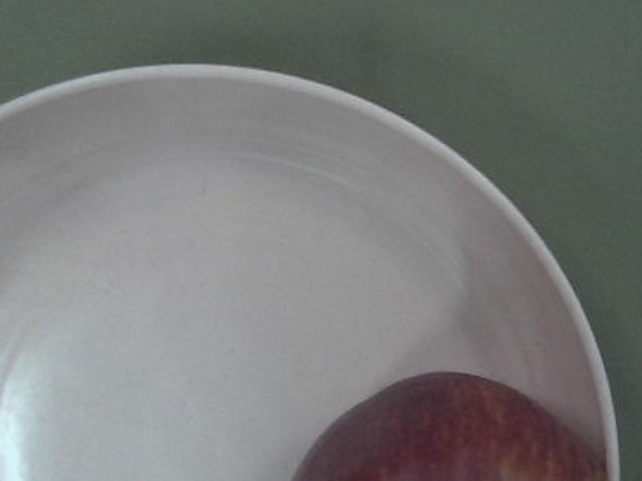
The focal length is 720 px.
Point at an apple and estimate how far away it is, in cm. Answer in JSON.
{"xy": [449, 463], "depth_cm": 15.3}
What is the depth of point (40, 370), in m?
0.188
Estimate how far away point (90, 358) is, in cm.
18.9
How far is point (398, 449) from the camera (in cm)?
15.7
